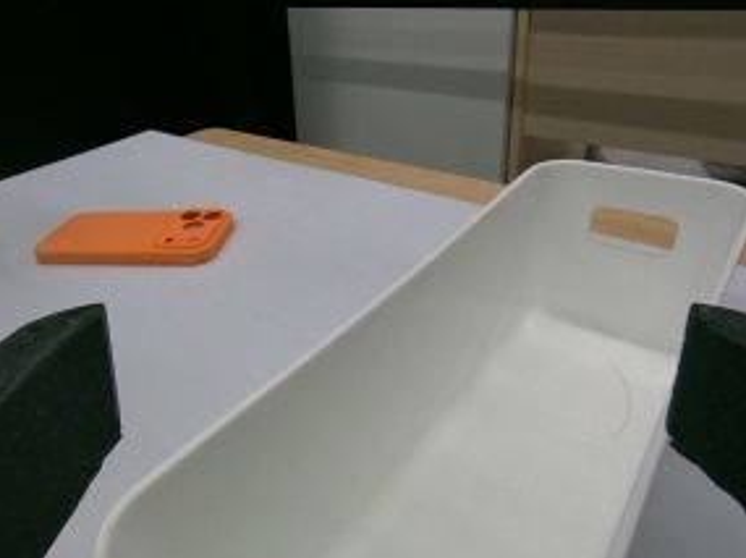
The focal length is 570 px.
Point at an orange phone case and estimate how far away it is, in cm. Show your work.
Position in the image: (179, 237)
Edge pixels: (48, 235), (229, 235)
Size in the image = 229 - 48 = 181 px
Real size ~ 15.2 cm
Distance = focal length * real size / size in the image = 570 * 15.2 / 181 = 47.9 cm
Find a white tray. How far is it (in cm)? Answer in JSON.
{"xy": [430, 470], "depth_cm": 24.5}
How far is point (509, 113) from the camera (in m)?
1.50
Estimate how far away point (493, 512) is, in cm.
22.5
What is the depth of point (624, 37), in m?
1.27
